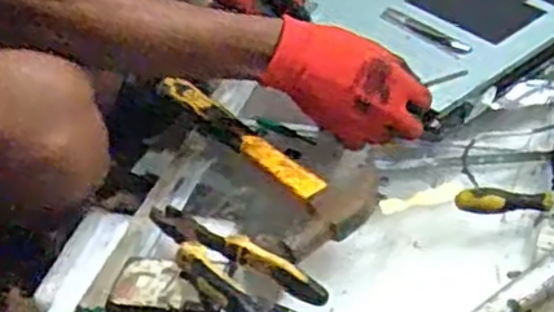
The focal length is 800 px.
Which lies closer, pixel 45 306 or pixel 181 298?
pixel 181 298

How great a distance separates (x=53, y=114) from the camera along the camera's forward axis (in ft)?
2.266

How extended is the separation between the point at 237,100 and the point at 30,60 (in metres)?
0.270

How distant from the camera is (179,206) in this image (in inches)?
30.59

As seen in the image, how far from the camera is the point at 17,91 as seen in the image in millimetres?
680

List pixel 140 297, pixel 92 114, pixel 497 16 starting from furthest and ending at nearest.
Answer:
pixel 497 16 > pixel 92 114 > pixel 140 297

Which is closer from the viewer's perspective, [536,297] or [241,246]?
[536,297]

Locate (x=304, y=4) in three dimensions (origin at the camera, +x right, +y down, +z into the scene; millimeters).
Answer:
(34, -180, 960)

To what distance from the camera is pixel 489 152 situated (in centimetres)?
74.1

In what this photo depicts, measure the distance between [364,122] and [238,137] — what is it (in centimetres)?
14.4

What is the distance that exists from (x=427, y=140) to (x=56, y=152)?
347 mm

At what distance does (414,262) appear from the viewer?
0.723 metres

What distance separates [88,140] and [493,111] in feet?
1.304

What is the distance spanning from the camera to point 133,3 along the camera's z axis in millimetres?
745

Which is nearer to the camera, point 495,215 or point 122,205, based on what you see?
point 495,215

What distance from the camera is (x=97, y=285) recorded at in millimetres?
712

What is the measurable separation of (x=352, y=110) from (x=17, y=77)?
286 mm

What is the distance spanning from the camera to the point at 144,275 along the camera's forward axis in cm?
68.1

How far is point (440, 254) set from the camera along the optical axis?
0.714m

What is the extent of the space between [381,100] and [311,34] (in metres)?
0.089

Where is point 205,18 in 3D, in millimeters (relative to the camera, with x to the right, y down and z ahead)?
(-66, -128, 766)

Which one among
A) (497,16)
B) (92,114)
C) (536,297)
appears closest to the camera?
(536,297)

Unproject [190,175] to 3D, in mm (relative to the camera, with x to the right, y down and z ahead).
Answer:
(-85, 20, 818)
